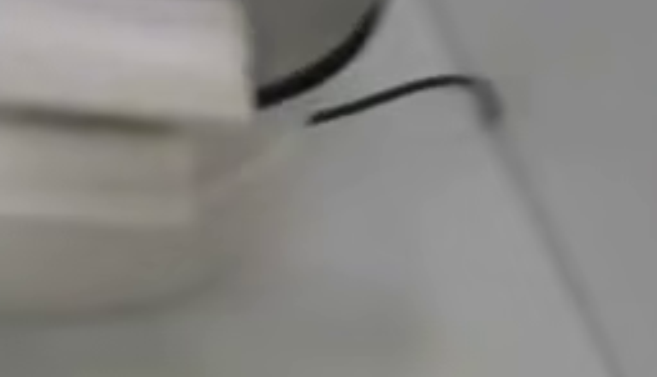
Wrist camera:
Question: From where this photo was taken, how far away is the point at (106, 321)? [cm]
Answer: 39.6 cm

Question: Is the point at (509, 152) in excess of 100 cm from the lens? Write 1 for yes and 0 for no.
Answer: 0

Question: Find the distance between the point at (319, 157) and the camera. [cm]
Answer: 49.3 cm

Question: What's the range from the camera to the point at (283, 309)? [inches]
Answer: 16.7 in

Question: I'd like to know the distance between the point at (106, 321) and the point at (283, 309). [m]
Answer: 0.085 m

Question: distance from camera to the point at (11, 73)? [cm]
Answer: 23.6 cm

